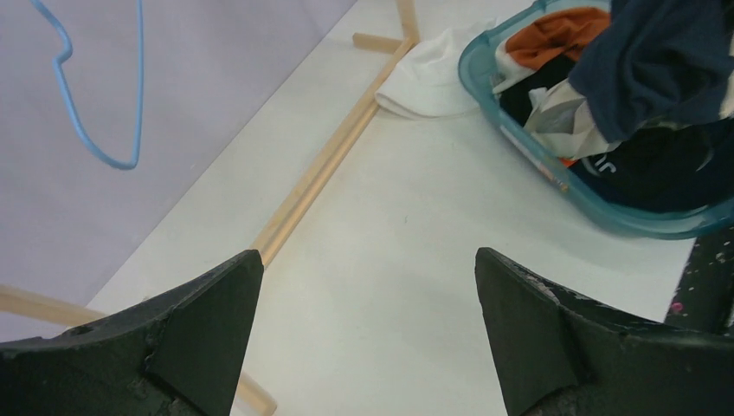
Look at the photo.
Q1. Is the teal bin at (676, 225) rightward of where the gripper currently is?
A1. Yes.

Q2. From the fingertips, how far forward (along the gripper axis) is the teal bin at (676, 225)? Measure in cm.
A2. 12.7

